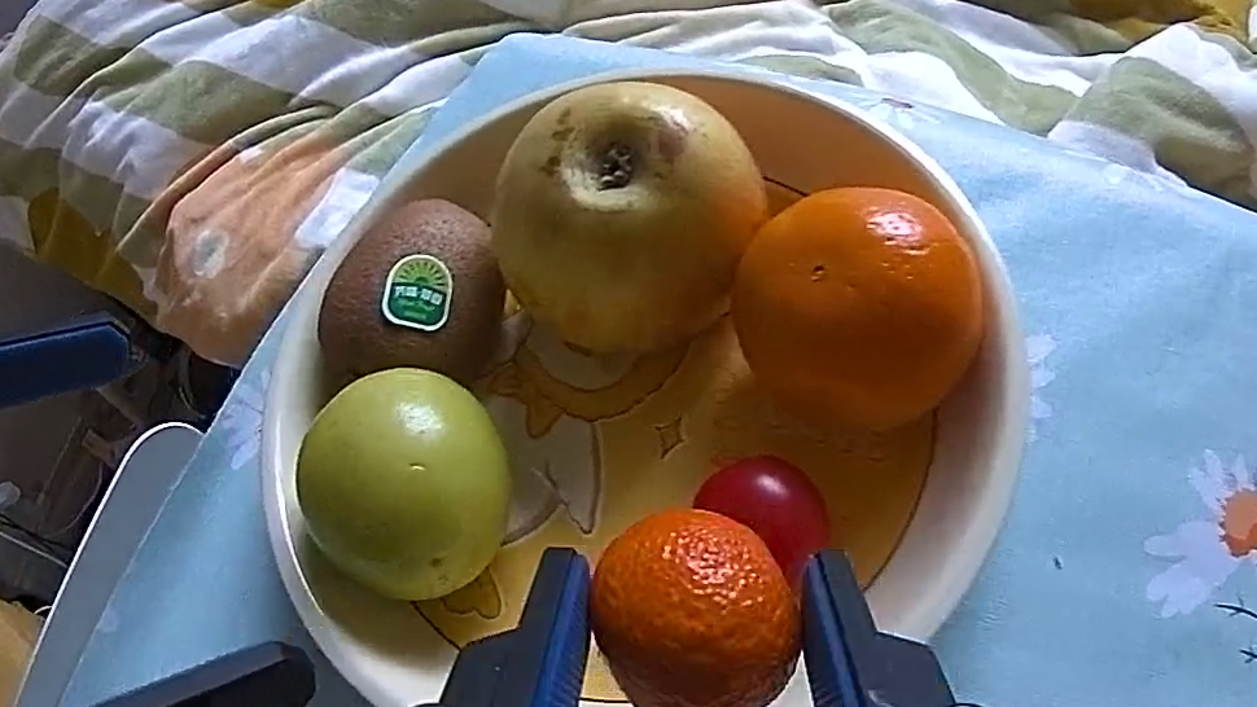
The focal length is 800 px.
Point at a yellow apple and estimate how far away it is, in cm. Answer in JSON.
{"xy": [627, 232], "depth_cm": 17.9}
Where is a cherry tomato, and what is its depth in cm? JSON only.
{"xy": [765, 503], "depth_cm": 17.0}
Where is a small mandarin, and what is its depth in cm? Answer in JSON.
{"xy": [696, 615], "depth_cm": 11.0}
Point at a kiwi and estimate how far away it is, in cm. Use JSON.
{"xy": [411, 286], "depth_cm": 20.1}
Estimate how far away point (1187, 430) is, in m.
0.190
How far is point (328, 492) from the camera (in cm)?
16.3
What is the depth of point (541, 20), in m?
0.608
